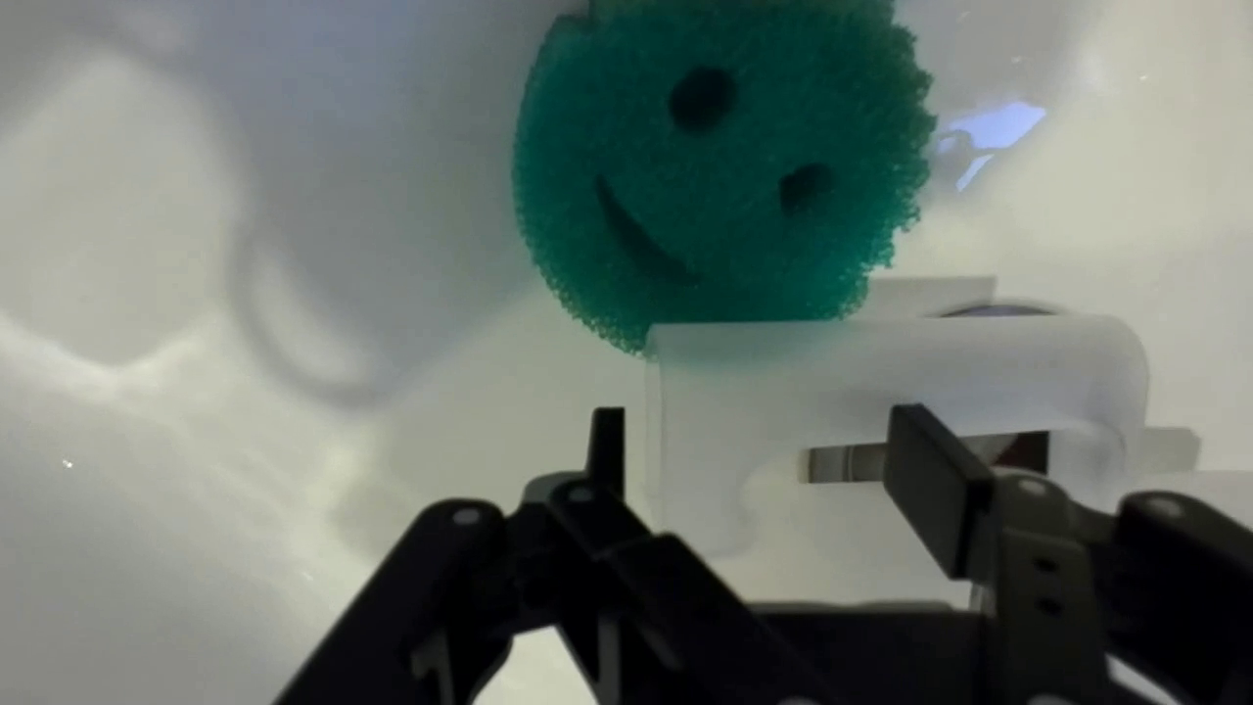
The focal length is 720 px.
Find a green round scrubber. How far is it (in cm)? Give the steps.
Pixel: (724, 120)
Opposite edges: (514, 175), (927, 175)
Size in the image = 927 − 514 = 413 px
Actual size ≈ 9.6 cm
Depth = focal length × actual size ÷ size in the image = 720 × 9.6 ÷ 413 = 16.7 cm
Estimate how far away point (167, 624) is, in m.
0.253
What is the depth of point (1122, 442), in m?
0.181
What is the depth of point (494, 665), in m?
0.117
